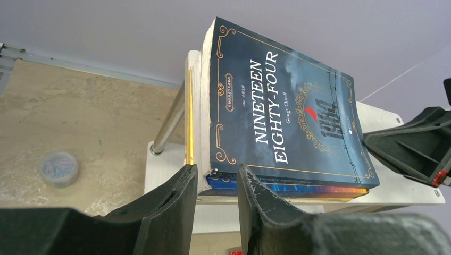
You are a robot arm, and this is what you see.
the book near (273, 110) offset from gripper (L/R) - 51 mm to the right.
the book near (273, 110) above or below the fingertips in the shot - Above.
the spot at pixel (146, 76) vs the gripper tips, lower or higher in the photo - Higher.
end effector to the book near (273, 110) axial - 83 mm.
